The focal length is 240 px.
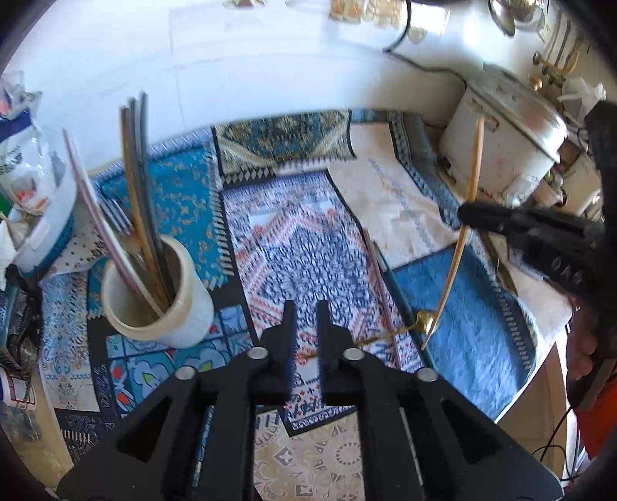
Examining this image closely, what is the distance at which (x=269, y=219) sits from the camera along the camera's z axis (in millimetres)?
312

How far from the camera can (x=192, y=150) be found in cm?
33.1

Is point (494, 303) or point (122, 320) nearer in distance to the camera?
point (122, 320)

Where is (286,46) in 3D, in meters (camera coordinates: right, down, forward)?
(-0.033, -0.288, 0.247)

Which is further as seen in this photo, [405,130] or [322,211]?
[405,130]

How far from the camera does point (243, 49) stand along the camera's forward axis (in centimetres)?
23.2

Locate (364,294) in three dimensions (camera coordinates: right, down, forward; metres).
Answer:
(0.066, 0.055, 0.275)

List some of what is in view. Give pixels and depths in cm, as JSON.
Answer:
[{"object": "pink chopstick", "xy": [378, 278], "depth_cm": 28.8}, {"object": "white utensil cup", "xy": [181, 320], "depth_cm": 14.9}, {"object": "gold spoon", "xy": [422, 320], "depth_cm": 25.5}, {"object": "patterned cloth", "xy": [293, 239], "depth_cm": 30.1}]

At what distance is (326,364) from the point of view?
77 millimetres

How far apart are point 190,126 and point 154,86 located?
9.7 centimetres

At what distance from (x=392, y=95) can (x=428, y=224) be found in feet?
0.854

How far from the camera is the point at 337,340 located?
0.091 m

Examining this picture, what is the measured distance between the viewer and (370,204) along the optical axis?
1.141ft

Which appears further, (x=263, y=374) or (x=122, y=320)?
(x=122, y=320)

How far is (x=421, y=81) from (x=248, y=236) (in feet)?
1.441

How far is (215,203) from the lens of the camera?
31.4 cm

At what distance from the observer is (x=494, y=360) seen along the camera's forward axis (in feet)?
0.795

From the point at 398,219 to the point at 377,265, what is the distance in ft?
0.308
